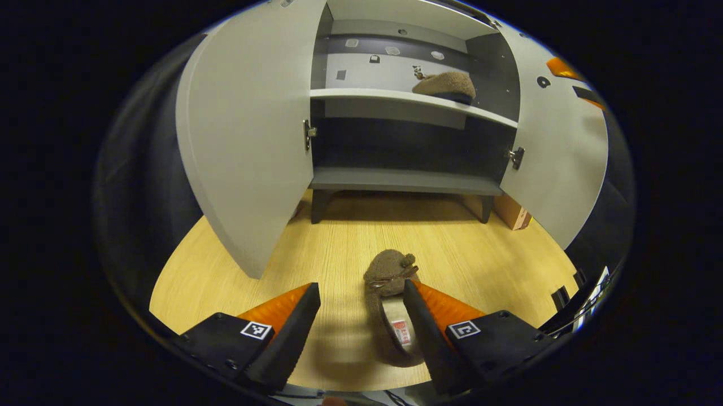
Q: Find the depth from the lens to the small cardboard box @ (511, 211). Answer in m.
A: 0.416
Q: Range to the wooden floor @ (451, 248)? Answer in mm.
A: 350
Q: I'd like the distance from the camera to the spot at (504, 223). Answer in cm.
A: 44.1
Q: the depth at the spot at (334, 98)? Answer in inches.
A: 11.4
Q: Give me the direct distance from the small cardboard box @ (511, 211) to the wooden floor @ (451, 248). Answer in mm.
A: 289
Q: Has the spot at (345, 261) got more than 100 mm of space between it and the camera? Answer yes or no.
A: Yes
